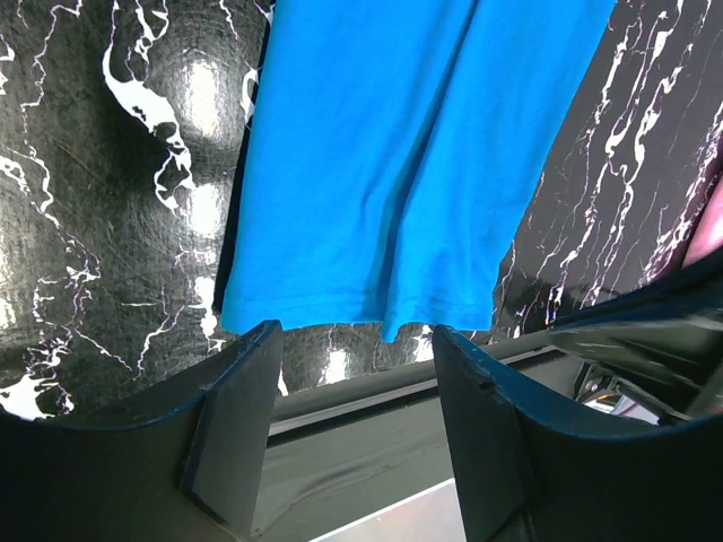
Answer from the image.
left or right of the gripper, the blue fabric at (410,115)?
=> Right.
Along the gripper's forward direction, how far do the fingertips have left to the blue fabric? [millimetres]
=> 145 mm.
